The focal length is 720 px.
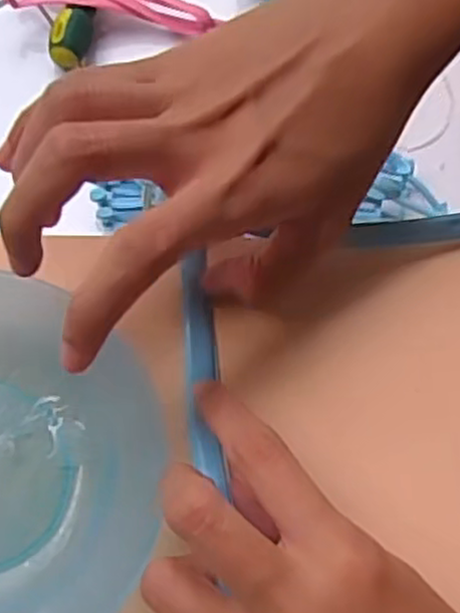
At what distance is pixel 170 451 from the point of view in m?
0.249

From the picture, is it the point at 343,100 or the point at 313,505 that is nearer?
the point at 313,505

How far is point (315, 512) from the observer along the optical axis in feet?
0.672

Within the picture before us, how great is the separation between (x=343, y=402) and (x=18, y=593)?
133 millimetres

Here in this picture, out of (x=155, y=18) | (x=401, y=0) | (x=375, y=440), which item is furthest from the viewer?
(x=155, y=18)

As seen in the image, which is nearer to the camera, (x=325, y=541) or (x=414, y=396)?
(x=325, y=541)

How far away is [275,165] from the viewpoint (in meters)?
0.223

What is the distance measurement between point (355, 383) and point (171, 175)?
0.105 metres

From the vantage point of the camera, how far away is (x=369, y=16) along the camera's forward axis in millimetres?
226

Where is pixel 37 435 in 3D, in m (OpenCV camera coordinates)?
(-0.067, 0.045, 0.245)

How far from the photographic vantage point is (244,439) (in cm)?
22.1

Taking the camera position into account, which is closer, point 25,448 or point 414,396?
point 25,448

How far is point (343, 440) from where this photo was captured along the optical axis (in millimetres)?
265

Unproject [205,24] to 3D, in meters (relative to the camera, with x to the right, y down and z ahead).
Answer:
(-0.021, -0.211, 0.582)

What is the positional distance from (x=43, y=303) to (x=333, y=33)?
4.82 inches

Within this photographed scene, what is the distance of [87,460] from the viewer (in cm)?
24.4

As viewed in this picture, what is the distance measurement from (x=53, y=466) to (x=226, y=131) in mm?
123

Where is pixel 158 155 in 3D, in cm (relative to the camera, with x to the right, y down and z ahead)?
(-2.1, -4.3, 21.3)

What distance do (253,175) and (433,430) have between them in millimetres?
116

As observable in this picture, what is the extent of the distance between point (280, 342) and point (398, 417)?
0.051m

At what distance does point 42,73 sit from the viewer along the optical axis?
63.1 centimetres

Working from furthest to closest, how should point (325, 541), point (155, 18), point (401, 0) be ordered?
point (155, 18) > point (401, 0) > point (325, 541)

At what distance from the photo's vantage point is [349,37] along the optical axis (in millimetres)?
227
